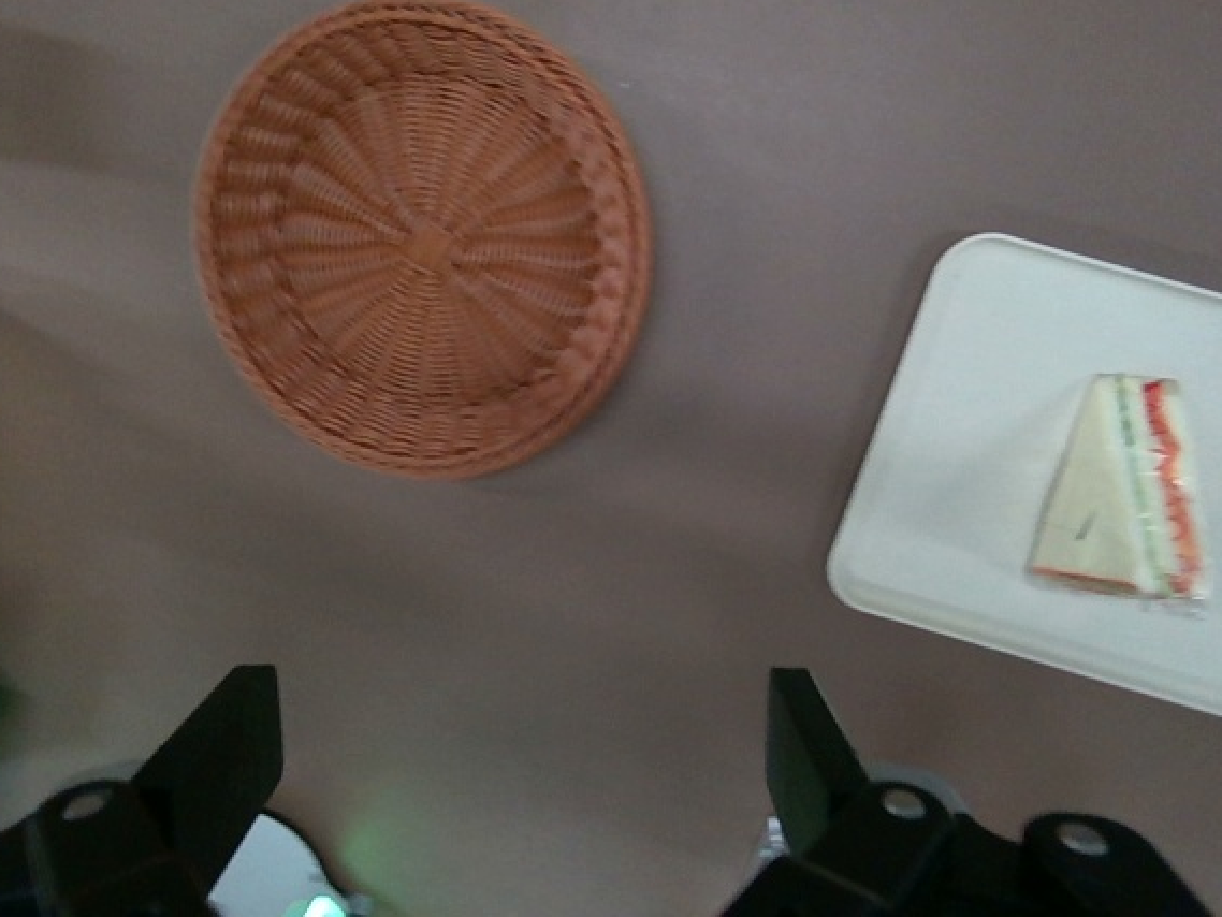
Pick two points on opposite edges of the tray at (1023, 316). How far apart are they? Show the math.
True size ≈ 26.7 cm
Opposite edges: (1045, 662), (1157, 278)
Apparent size = √((1157 - 1045)² + (662 - 278)²) = 400 px
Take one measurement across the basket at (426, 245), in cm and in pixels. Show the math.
True size ≈ 28.9 cm
Opposite edges: (196, 238), (649, 238)
Apparent size = 649 - 196 = 453 px
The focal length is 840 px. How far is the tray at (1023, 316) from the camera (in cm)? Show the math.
Distance from the camera = focal length · true size / apparent size = 840 · 26.7 / 400 = 56.1 cm
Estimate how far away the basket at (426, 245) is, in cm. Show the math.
Distance from the camera = focal length · true size / apparent size = 840 · 28.9 / 453 = 53.6 cm
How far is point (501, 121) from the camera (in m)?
0.527
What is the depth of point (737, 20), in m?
0.511
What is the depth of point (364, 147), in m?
0.545
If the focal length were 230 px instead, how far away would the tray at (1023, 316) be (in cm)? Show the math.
Distance from the camera = focal length · true size / apparent size = 230 · 26.7 / 400 = 15.4 cm
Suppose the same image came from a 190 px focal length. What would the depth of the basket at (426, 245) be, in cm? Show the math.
Distance from the camera = focal length · true size / apparent size = 190 · 28.9 / 453 = 12.1 cm
